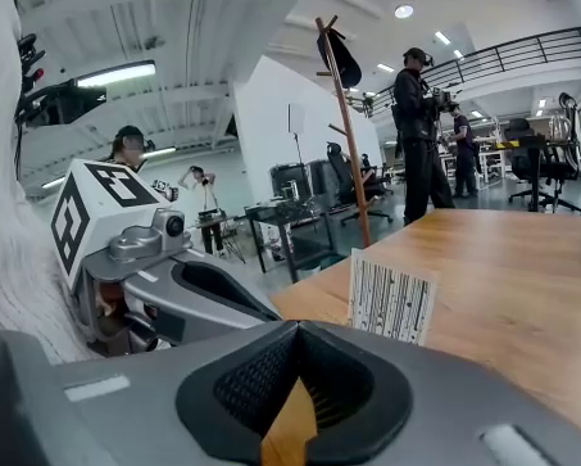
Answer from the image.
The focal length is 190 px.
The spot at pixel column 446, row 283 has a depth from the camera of 29 cm.
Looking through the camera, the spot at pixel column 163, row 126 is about 319 cm away.
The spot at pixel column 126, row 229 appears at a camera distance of 12 cm.
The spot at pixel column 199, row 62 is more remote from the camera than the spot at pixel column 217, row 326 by 179 cm.
